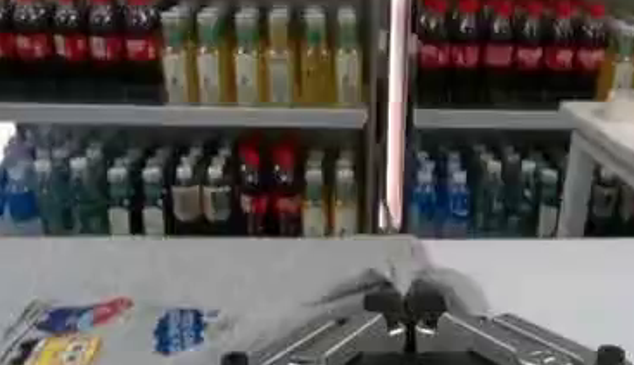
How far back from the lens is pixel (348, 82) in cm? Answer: 122 centimetres
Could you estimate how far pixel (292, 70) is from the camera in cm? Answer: 123 centimetres
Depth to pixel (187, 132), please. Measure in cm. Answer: 150 centimetres
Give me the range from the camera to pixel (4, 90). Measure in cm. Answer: 127 centimetres
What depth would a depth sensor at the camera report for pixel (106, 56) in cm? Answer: 123 centimetres
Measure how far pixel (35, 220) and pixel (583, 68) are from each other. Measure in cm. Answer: 126 centimetres
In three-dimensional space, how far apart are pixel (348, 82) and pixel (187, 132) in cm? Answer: 49 centimetres
